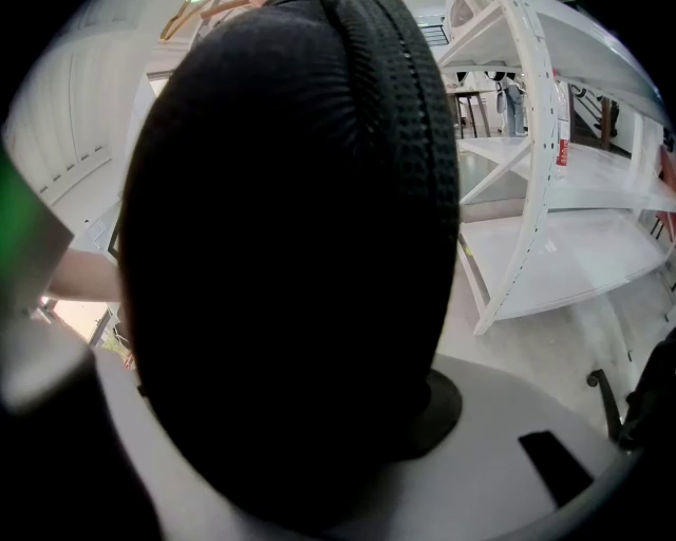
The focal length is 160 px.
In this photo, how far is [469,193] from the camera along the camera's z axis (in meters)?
0.505

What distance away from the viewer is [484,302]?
53.8cm

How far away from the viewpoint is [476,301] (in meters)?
0.573

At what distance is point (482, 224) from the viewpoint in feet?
2.446

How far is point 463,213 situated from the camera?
31.25 inches

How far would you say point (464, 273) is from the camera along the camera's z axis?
76.4 centimetres

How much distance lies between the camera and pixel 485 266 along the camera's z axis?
597mm

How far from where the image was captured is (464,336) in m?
0.575

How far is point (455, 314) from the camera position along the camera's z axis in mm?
659
